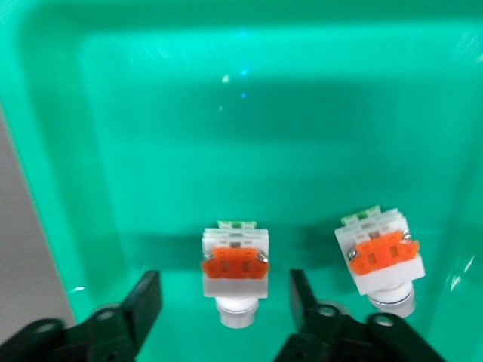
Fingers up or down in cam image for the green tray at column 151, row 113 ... Up.
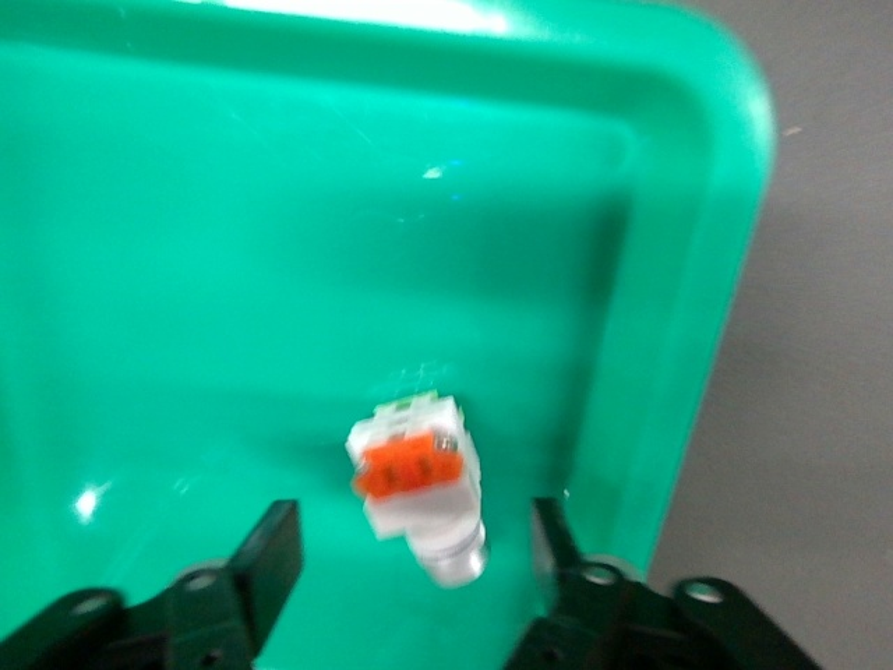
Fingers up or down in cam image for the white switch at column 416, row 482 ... Up.
